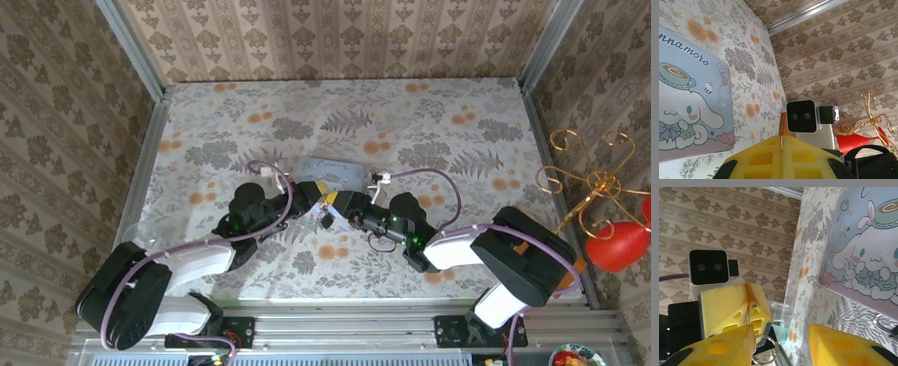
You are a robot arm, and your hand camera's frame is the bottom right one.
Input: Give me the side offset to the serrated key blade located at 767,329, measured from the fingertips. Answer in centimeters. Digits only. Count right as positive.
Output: -1.1
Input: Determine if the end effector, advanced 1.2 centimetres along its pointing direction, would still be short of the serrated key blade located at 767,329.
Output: Yes
